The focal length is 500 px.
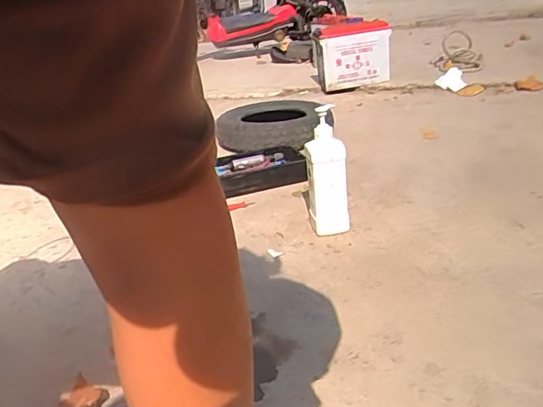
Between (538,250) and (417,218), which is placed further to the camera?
(417,218)

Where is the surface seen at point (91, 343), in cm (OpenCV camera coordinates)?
(-32.5, 25.3, 89.7)

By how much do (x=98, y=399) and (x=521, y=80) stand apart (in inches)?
76.39

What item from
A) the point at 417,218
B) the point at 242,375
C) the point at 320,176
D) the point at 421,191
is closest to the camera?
the point at 242,375

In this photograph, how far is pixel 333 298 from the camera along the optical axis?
0.93 m

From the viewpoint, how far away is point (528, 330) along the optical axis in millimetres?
765

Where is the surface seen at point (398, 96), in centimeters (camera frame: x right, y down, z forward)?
(54.6, -45.8, 213.3)

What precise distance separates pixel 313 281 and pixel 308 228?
0.22 meters

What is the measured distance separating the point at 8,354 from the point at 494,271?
34.92 inches

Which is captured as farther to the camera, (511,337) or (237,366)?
(511,337)

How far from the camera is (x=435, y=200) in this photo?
1.32 meters

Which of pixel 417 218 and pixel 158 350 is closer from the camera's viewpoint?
pixel 158 350

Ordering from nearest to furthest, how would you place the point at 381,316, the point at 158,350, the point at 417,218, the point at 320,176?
the point at 158,350, the point at 381,316, the point at 320,176, the point at 417,218

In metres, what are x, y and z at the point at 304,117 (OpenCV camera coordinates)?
(0.120, -0.310, 1.791)

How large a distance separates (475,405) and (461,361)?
0.07 m

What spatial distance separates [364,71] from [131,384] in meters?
2.22

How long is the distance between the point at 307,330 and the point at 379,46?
1.74 m

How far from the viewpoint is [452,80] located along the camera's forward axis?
6.766 feet

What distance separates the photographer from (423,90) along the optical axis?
7.095ft

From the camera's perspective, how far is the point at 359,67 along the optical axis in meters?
2.29

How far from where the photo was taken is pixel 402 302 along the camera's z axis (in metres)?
0.89

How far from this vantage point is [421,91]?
7.000ft

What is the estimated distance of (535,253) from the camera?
0.98m
